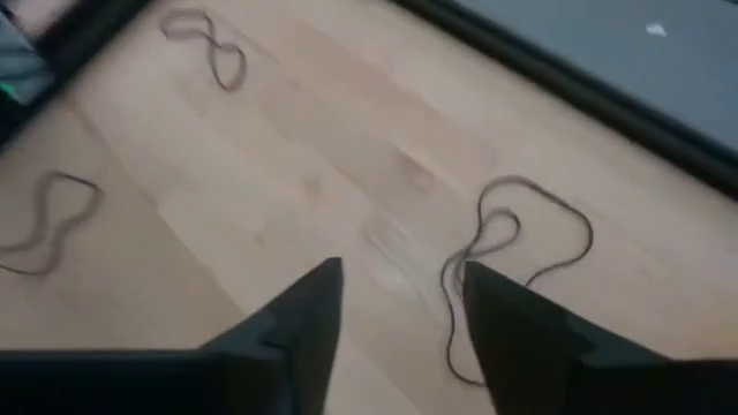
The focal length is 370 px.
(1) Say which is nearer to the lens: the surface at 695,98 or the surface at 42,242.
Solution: the surface at 695,98
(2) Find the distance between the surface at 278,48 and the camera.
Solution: 37.5 centimetres
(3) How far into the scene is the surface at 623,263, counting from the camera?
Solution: 25.7 centimetres
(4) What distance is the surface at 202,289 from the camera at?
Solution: 31.7 centimetres
